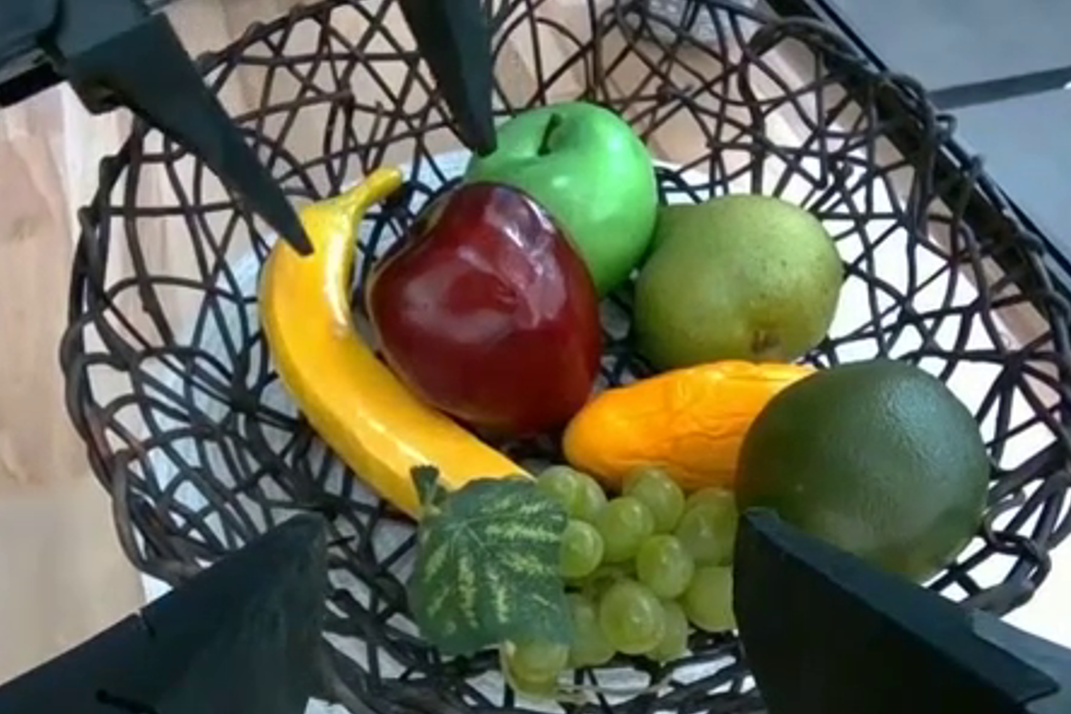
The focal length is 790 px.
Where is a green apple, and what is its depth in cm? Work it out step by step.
Pixel: (582, 160)
Endpoints: (508, 118), (650, 241)
Size in the image = √((650 - 508)² + (241 - 118)²) = 188 px
Physical size ≈ 7.6 cm
Depth = focal length · physical size / size in the image = 790 · 7.6 / 188 = 31.9 cm
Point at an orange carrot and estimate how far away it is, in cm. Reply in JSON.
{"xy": [683, 428], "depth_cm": 26.3}
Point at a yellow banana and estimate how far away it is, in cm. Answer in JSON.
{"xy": [338, 382], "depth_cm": 27.9}
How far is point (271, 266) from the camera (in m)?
0.303
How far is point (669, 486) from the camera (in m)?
0.246
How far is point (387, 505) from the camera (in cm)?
30.4
